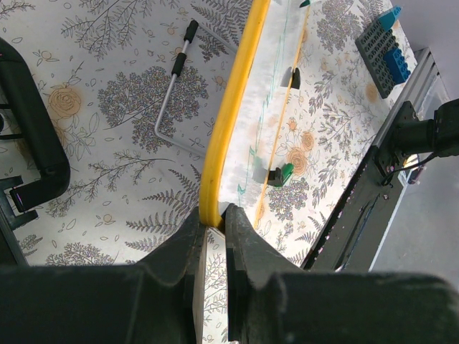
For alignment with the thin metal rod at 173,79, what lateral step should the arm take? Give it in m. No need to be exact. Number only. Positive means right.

-0.05

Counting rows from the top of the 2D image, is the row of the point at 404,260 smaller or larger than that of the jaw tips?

larger

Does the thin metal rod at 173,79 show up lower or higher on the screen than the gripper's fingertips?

higher

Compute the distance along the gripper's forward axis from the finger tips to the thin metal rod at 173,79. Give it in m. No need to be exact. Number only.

0.22

